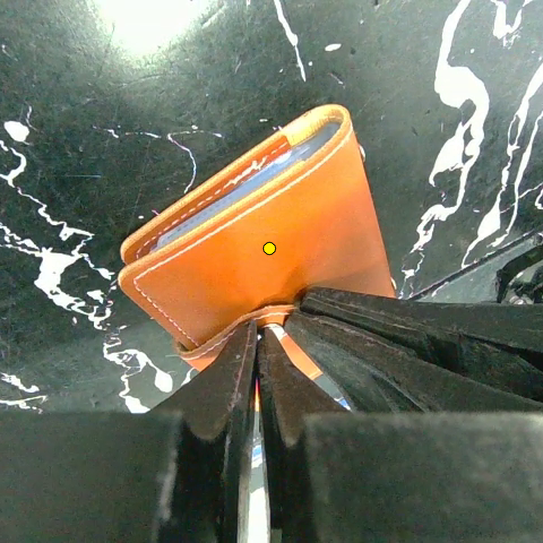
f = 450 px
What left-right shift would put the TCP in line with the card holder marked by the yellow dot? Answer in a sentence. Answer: The side-to-side move that centers the gripper on the card holder marked by the yellow dot is 0.004 metres right.
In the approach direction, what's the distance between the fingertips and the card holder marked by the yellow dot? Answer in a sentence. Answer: To be level with the card holder marked by the yellow dot, the gripper must still advance 0.008 metres.
